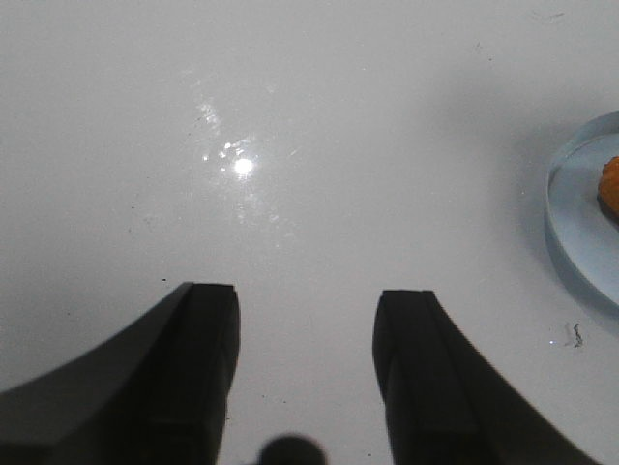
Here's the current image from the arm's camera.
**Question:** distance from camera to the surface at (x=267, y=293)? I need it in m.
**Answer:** roughly 0.370 metres

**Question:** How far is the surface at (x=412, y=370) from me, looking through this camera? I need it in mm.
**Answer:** roughly 86 millimetres

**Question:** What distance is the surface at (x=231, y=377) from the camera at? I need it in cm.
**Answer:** roughly 10.9 centimetres

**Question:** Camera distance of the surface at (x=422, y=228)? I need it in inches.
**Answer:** roughly 15.3 inches

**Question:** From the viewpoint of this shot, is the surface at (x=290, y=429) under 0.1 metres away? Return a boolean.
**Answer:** false

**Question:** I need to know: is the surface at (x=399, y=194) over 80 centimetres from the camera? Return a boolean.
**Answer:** false

